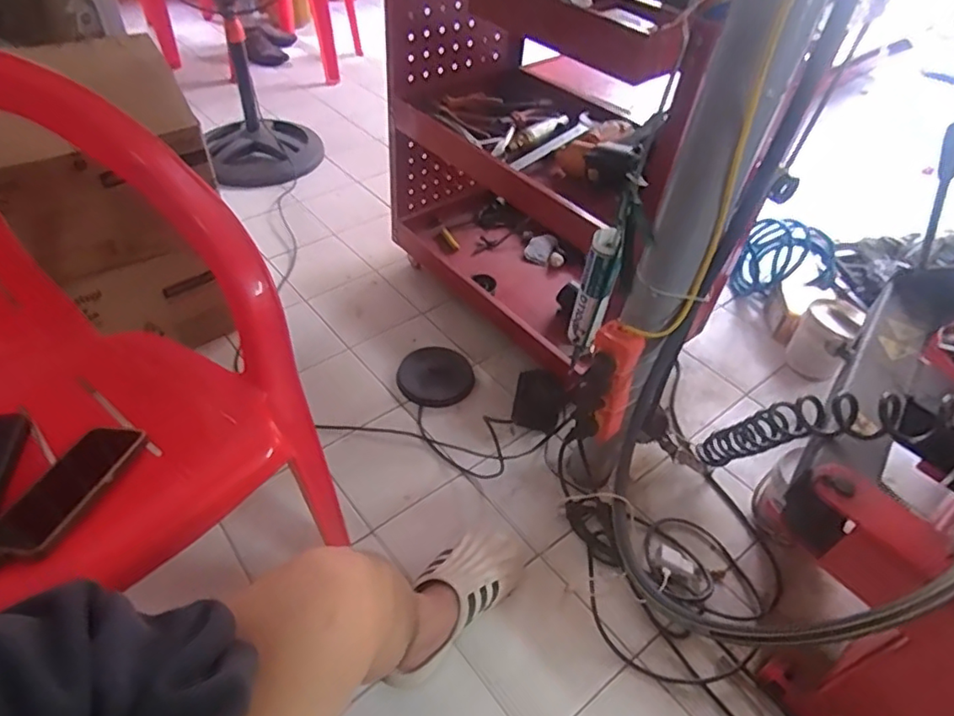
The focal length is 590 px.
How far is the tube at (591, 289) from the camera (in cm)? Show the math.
Opposite edges: (614, 227), (575, 348)
True span ≈ 20.1 cm
Span in the image = sqrt((614 - 575)^2 + (348 - 227)^2) = 127 px
Distance = focal length * true span / span in the image = 590 * 20.1 / 127 = 93.4 cm
